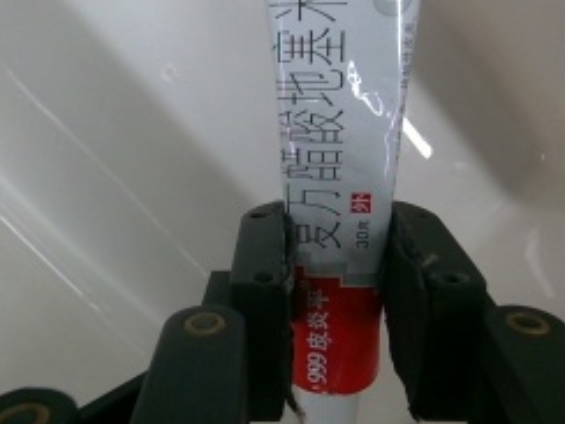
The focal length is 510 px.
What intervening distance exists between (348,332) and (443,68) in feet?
0.318

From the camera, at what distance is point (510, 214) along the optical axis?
166mm

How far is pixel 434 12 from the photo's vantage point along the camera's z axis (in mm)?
154

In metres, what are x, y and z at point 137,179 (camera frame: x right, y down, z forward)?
(-0.048, -0.011, 0.167)

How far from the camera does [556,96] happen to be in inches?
5.95

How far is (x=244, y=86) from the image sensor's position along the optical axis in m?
0.161

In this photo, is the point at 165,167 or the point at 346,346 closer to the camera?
the point at 346,346

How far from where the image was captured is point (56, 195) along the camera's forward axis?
0.169 m

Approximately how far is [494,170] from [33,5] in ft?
0.508

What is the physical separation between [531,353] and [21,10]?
0.168 m

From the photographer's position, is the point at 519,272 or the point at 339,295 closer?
the point at 339,295

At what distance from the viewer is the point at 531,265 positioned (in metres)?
0.163

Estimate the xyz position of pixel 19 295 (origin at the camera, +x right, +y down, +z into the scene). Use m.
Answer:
(-0.090, 0.029, 0.174)

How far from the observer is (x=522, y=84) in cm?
15.5

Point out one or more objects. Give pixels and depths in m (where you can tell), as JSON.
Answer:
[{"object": "red band", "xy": [339, 337]}, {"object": "bin", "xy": [38, 114], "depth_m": 0.164}]

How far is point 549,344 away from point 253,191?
0.373 ft

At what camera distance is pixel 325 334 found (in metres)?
0.102

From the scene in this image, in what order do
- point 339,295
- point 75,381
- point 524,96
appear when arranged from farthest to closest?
1. point 75,381
2. point 524,96
3. point 339,295
